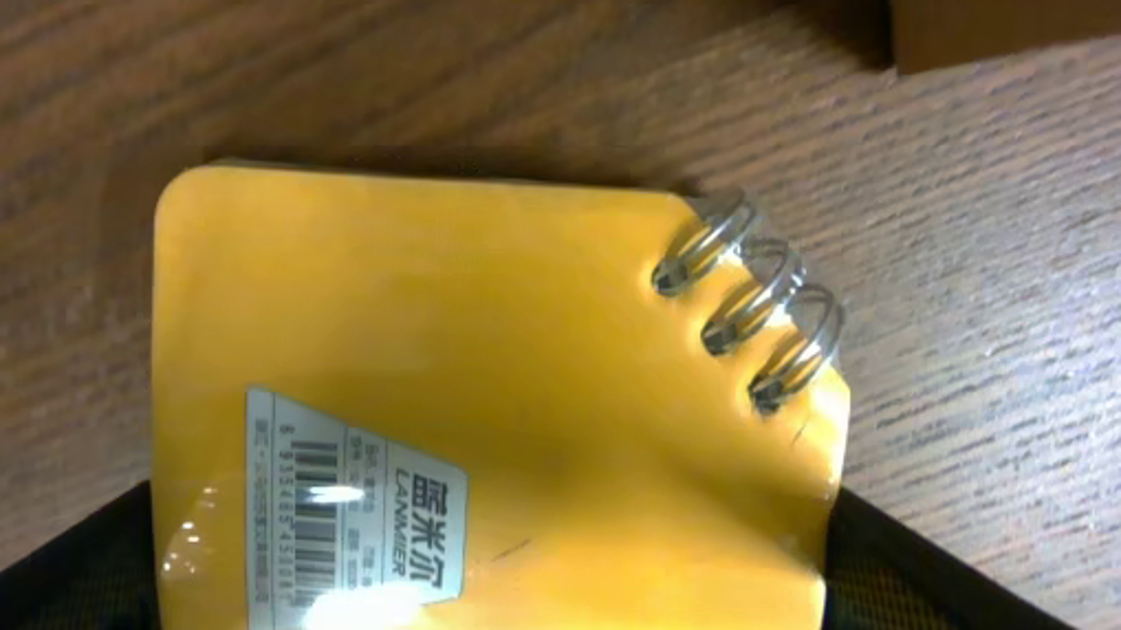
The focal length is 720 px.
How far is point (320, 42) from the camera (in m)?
0.090
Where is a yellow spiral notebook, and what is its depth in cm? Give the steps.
Position in the image: (501, 393)
Opposite edges: (155, 409), (846, 409)
Apparent size = 846 - 155 = 691 px
Real size: about 7.7 cm
Distance = focal length * real size / apparent size = 720 * 7.7 / 691 = 8.0 cm
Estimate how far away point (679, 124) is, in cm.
9.1
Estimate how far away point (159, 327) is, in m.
0.079
